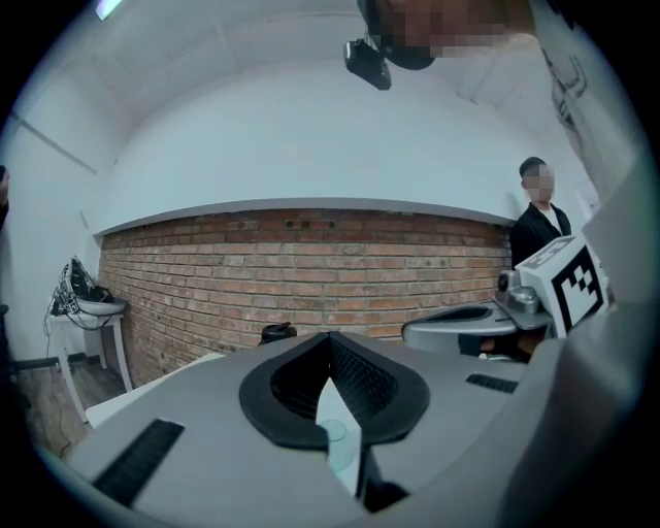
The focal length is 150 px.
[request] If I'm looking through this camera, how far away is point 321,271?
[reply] 645 mm
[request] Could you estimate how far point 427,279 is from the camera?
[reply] 631 mm
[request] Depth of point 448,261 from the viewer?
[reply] 644 mm
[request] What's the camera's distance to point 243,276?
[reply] 643 mm
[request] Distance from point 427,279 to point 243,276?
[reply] 825 mm
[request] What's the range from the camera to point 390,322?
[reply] 603 mm
